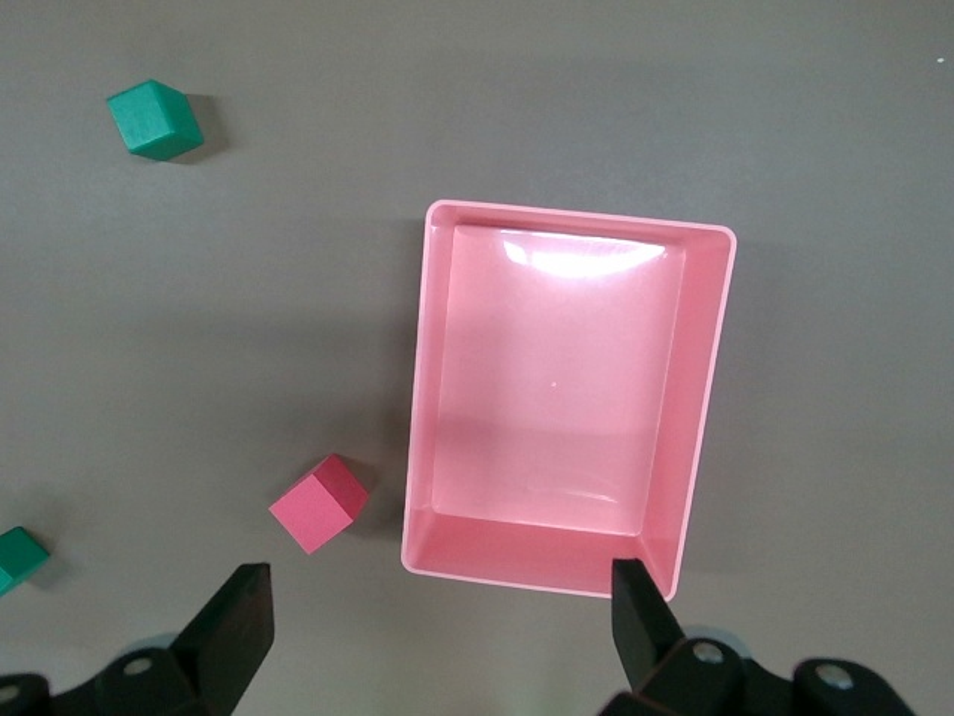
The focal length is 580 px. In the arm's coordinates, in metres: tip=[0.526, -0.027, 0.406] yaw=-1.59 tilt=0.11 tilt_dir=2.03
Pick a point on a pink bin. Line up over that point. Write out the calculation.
Pink bin: pixel (568, 328)
Spot straight below the gripper: (506, 352)
Gap right in the image: about 0.061 m
Gap up in the image: about 0.023 m
Image right, in the arm's axes = (cos(yaw), sin(yaw)) = (cos(-1.59), sin(-1.59)) = (-0.019, -1.000)
Image up, in the arm's axes = (-sin(yaw), cos(yaw)) = (1.000, -0.019)
Move = gap right * image right + gap up * image up = 0.061 * (-0.019, -1.000) + 0.023 * (1.000, -0.019) = (0.022, -0.061) m
Target = tip + move = (0.526, -0.027) + (0.022, -0.061) = (0.548, -0.088) m
Distance to move = sqrt(0.022^2 + (-0.061)^2) = 0.065 m
Lined up before the move (within 0.02 m)? 0.065 >= 0.02, so no
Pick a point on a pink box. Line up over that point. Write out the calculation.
Pink box: pixel (322, 503)
Spot straight below the gripper: (506, 352)
Gap right in the image: about -0.172 m
Gap up in the image: about -0.136 m
Image right, in the arm's axes = (cos(yaw), sin(yaw)) = (cos(-1.59), sin(-1.59)) = (-0.019, -1.000)
Image up, in the arm's axes = (-sin(yaw), cos(yaw)) = (1.000, -0.019)
Move = gap right * image right + gap up * image up = -0.172 * (-0.019, -1.000) + (-0.136) * (1.000, -0.019) = (-0.133, 0.175) m
Target = tip + move = (0.526, -0.027) + (-0.133, 0.175) = (0.393, 0.148) m
Distance to move = sqrt((-0.133)^2 + 0.175^2) = 0.220 m
Lined up before the move (within 0.02 m)? 0.220 >= 0.02, so no
